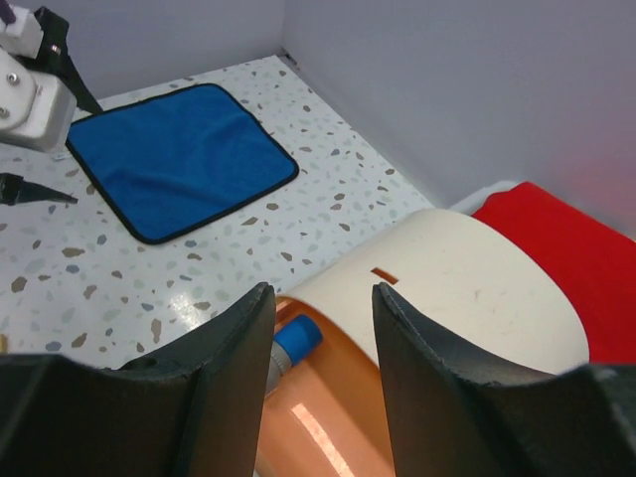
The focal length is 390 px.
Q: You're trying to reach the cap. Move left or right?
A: left
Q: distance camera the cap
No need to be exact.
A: 29 centimetres
